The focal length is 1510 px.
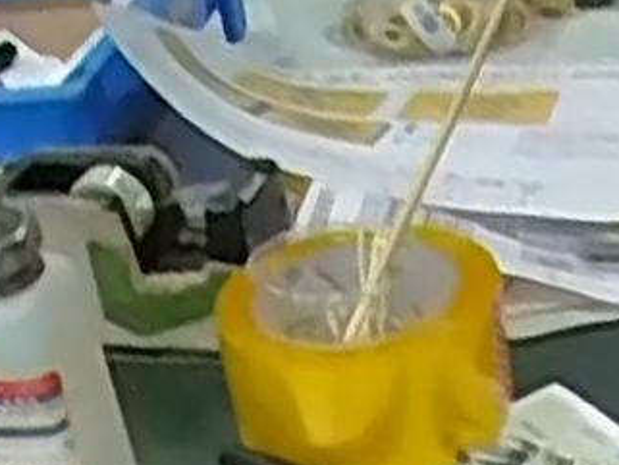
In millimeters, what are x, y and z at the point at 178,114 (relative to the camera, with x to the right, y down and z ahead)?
(-61, -55, 716)

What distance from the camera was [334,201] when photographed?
70.7cm

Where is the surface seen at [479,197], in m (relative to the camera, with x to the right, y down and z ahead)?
(0.080, -0.016, 0.708)

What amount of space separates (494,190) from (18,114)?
0.228 meters

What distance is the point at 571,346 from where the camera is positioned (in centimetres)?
61.9

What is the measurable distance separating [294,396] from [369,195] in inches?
6.82

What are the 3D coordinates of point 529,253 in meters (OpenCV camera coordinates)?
(0.098, 0.009, 0.672)

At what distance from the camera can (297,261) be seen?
59.9 cm

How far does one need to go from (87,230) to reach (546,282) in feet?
0.637

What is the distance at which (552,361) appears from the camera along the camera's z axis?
2.009ft

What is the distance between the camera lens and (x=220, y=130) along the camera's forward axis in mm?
735

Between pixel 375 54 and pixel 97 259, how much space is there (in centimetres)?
30.3

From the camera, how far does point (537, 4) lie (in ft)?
2.990

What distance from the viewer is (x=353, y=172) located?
0.729 m

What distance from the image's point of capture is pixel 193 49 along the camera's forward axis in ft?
2.751

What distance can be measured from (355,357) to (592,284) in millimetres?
148

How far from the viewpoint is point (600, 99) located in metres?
0.810

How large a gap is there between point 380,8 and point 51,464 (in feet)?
1.476
